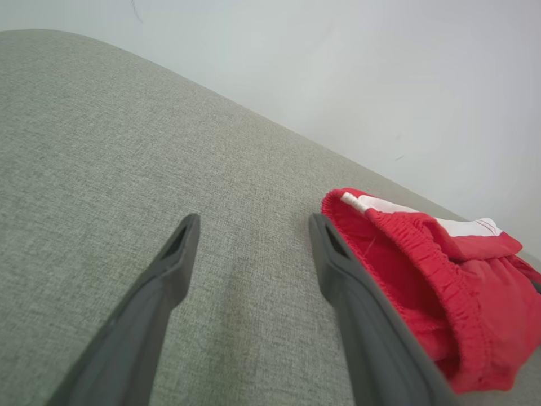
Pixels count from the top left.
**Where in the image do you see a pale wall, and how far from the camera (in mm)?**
(397,85), 487 millimeters

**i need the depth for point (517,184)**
599 millimeters.

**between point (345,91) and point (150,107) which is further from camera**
Point (345,91).

